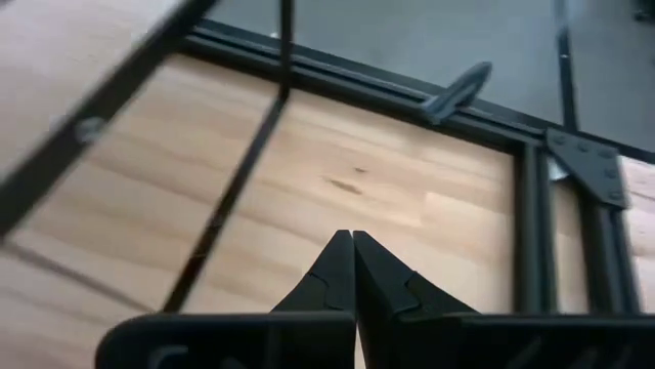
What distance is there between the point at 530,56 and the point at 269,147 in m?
2.02

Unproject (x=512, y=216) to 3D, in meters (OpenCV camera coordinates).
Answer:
(0.149, 0.024, 0.262)

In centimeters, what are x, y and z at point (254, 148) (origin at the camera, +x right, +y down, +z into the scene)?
(-5.6, -3.1, 26.8)

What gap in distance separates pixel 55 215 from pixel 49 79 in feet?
0.44

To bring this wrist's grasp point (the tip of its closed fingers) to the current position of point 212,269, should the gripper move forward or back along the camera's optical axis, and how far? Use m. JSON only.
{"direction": "forward", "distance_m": 0.109}

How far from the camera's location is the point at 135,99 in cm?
28.0

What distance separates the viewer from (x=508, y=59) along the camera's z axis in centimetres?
173.8

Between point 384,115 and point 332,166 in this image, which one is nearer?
point 332,166

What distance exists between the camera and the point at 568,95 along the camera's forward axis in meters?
1.66

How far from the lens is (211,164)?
0.26m

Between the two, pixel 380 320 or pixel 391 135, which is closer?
pixel 380 320

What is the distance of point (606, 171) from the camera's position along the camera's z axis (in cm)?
26.4

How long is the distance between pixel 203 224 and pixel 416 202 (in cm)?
15.9

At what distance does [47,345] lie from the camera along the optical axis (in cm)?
18.7

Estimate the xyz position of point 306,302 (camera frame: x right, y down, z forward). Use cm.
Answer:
(-0.3, 2.2, 6.2)

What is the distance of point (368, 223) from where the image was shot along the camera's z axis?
0.25 m

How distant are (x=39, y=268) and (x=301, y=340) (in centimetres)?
24.8

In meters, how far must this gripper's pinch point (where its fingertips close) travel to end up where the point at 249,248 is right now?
0.14

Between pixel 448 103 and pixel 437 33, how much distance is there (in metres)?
1.74

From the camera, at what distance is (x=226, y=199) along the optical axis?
9.58 inches

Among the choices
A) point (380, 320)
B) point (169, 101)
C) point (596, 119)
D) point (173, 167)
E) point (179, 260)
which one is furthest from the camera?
point (596, 119)

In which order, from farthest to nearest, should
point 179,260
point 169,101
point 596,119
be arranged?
point 596,119 → point 169,101 → point 179,260

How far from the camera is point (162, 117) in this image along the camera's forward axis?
0.899 feet

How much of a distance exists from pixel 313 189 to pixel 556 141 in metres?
0.21

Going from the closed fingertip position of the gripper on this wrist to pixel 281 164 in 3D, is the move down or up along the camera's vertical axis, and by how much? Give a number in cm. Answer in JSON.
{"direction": "up", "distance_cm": 3.6}

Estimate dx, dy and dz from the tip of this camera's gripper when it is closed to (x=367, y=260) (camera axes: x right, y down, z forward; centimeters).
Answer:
(0.0, 0.0, -2.6)
